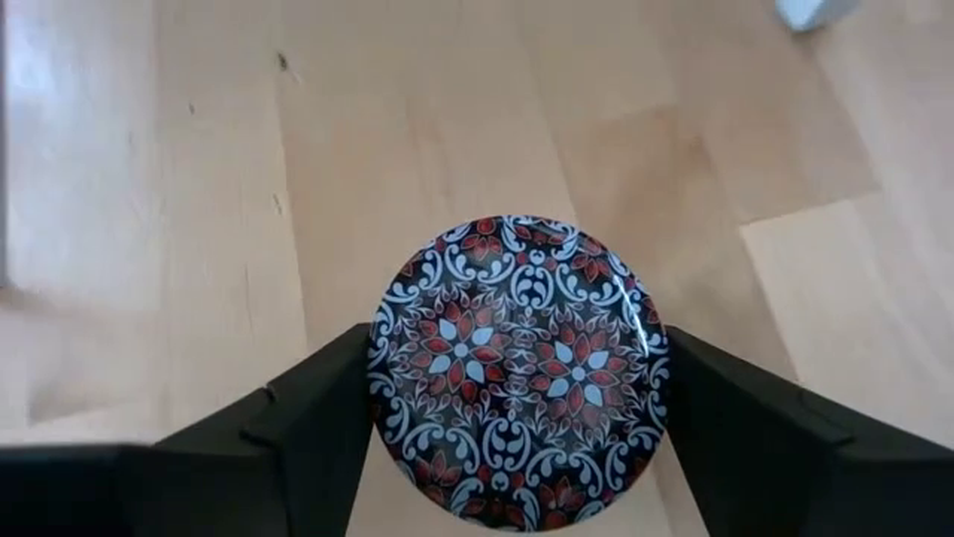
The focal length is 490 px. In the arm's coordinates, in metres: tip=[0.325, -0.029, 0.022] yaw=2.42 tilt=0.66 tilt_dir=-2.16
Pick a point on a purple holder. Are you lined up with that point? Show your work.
Purple holder: at (516, 370)
Where the gripper would land if lowered vertically: (520, 350)
Gap right in the picture ≈ 0.000 m
Gap up in the picture ≈ -0.006 m
Picture right, in the arm's axes = (cos(yaw), sin(yaw)) = (cos(2.42), sin(2.42)) = (-0.751, 0.661)
Picture up, in the arm's axes = (-sin(yaw), cos(yaw)) = (-0.661, -0.751)
Move = gap right × picture right + gap up × picture up = 0.000 × (-0.751, 0.661) + (-0.006) × (-0.661, -0.751) = (0.004, 0.005) m
New position = tip + move = (0.325, -0.029) + (0.004, 0.005) = (0.329, -0.024) m
Distance to move = √(0.004² + 0.005²) = 0.006 m
Lined up (within 0.02 m)? 0.006 < 0.02, so yes
